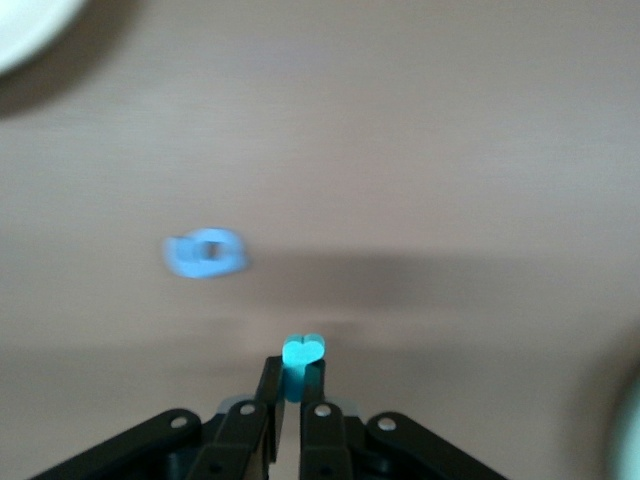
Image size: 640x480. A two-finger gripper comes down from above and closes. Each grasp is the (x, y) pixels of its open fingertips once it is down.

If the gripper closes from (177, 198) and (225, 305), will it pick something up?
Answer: Yes

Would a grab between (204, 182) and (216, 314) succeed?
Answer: Yes

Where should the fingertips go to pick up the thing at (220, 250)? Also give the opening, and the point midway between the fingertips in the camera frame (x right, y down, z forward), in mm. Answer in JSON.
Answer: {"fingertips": [[200, 206], [212, 292]], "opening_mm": 46, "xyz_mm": [-61, 5, 203]}

